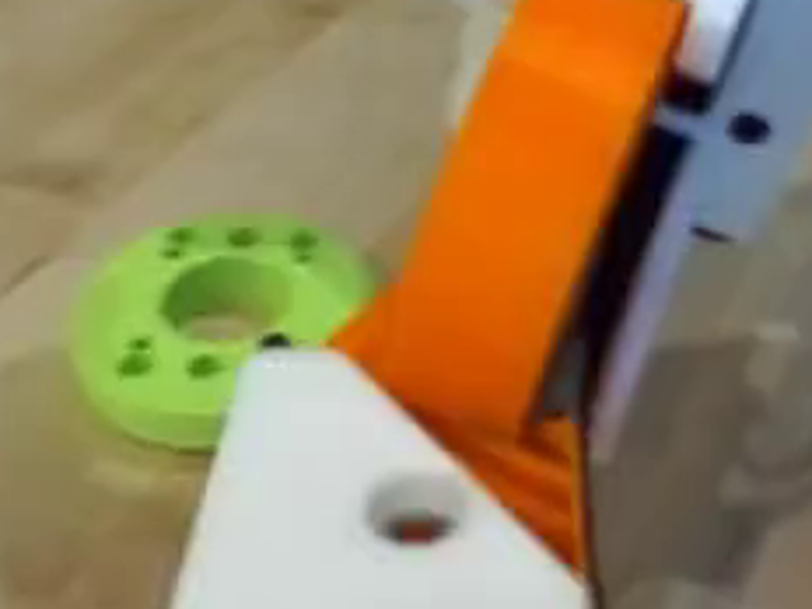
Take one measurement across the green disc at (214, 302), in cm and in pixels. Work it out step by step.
Physical size ≈ 8.6 cm
Opposite edges: (98, 410), (299, 225)
Apparent size = √((299 − 98)² + (410 − 225)²) = 273 px
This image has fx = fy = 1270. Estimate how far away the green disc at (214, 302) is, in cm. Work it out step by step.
Depth = focal length × physical size / apparent size = 1270 × 8.6 / 273 = 40.0 cm
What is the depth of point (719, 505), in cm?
35.6
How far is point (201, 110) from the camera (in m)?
0.490
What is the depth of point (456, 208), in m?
0.145
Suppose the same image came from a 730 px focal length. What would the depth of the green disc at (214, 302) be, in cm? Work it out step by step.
Depth = focal length × physical size / apparent size = 730 × 8.6 / 273 = 23.0 cm
